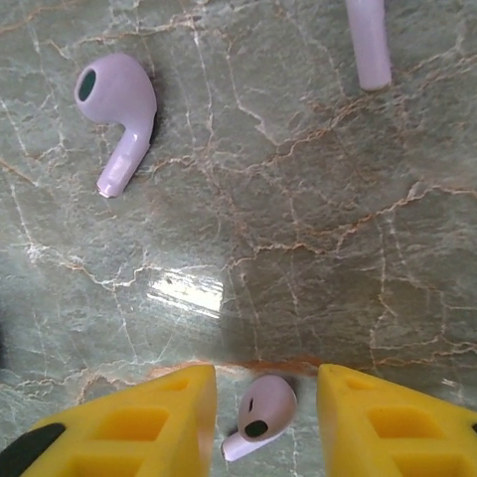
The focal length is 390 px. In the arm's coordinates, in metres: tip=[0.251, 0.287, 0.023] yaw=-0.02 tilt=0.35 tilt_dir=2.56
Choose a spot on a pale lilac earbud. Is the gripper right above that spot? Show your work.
Pale lilac earbud: pixel (265, 407)
Spot straight below the gripper: (266, 381)
Error right in the picture ~ 0.001 m
Error up in the picture ~ -0.003 m
Picture right, in the arm's axes = (cos(yaw), sin(yaw)) = (cos(-0.02), sin(-0.02)) = (1.000, -0.020)
Picture up, in the arm's axes = (-sin(yaw), cos(yaw)) = (0.020, 1.000)
Move = error right * picture right + error up * picture up = 0.001 * (1.000, -0.020) + (-0.003) * (0.020, 1.000) = (0.001, -0.003) m
New position = tip + move = (0.251, 0.287) + (0.001, -0.003) = (0.252, 0.284) m
Distance to move = sqrt(0.001**2 + (-0.003)**2) = 0.003 m
Lined up (within 0.02 m)? 0.003 < 0.02, so yes
